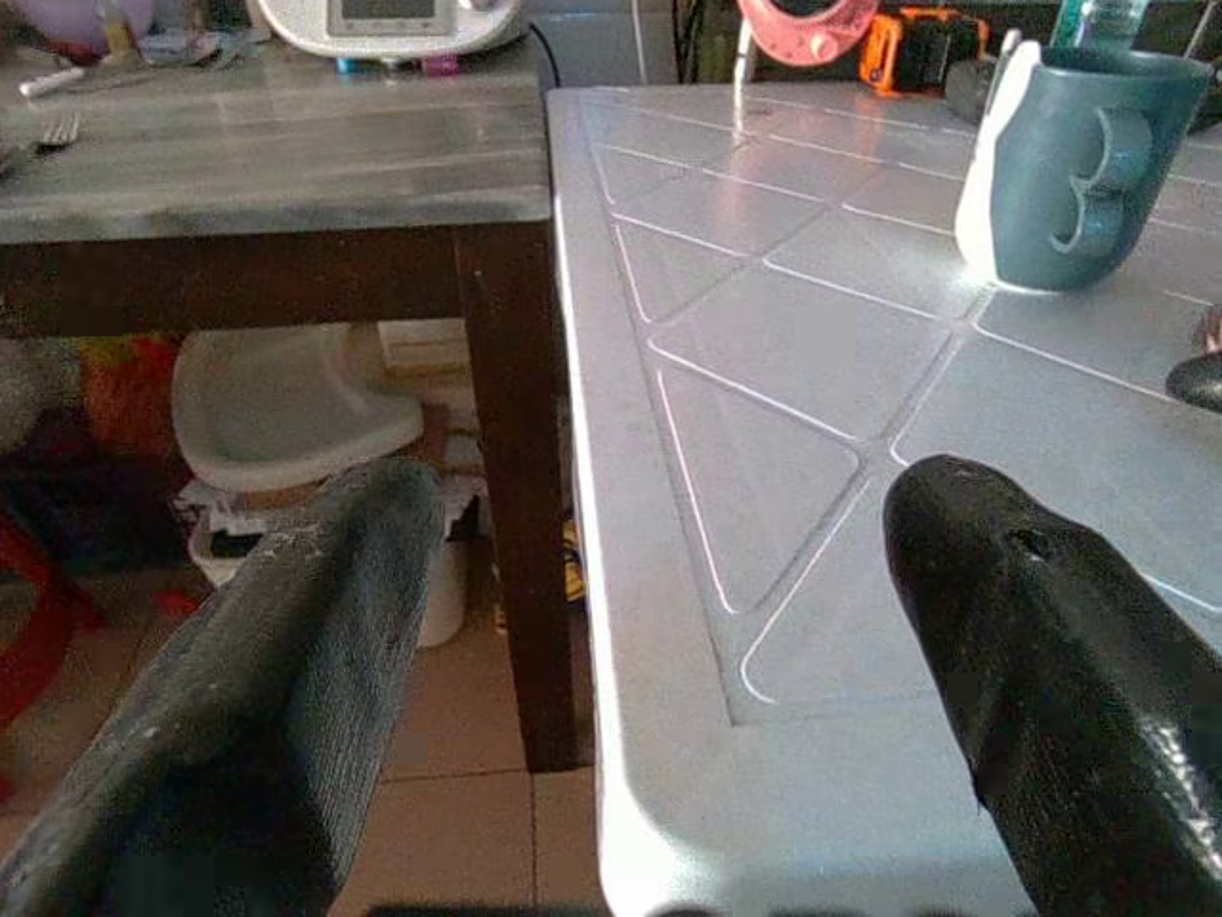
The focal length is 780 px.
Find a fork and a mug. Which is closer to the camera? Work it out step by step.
Fork: pixel (62, 132), depth ≈ 57.9 cm
Mug: pixel (1083, 125), depth ≈ 29.6 cm
Depths: 29.6 < 57.9
Closer to the camera: mug
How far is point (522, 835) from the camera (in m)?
0.859
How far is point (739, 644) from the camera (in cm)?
18.9
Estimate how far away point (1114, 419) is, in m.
0.269
